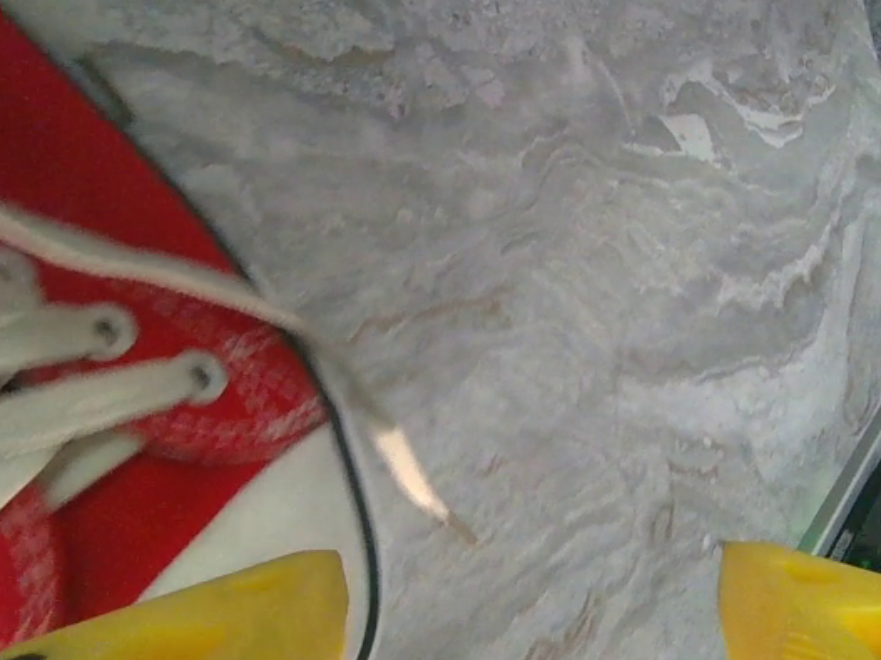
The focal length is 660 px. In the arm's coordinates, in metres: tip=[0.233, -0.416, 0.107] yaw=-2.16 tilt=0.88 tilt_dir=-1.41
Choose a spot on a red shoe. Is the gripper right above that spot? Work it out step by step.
Red shoe: pixel (162, 443)
Going straight down, the gripper lands at: (360, 531)
Offset right in the image ~ -0.037 m
Offset up in the image ~ 0.018 m
Image right, in the arm's axes = (cos(yaw), sin(yaw)) = (cos(-2.16), sin(-2.16)) = (-0.556, -0.831)
Image up, in the arm's axes = (-sin(yaw), cos(yaw)) = (0.831, -0.556)
Move = offset right * image right + offset up * image up = -0.037 * (-0.556, -0.831) + 0.018 * (0.831, -0.556) = (0.036, 0.021) m
New position = tip + move = (0.233, -0.416) + (0.036, 0.021) = (0.269, -0.395) m
Distance to move = sqrt(0.036**2 + 0.021**2) = 0.042 m
Lined up (within 0.02 m)? 0.042 >= 0.02, so no
